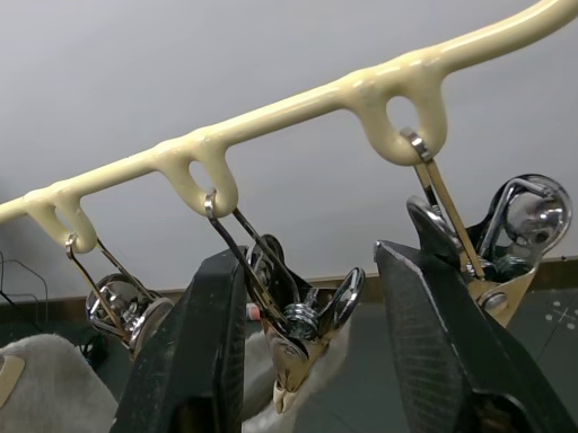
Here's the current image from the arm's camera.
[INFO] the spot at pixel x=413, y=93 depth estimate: 3.5 inches.
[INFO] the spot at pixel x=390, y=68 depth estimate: 3.5 inches.
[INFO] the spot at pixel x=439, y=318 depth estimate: 2.8 inches.
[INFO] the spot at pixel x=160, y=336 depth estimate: 2.8 inches.
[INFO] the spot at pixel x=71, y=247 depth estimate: 5.3 inches.
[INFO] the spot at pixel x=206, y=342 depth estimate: 2.7 inches.
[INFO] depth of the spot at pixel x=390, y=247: 3.7 inches.
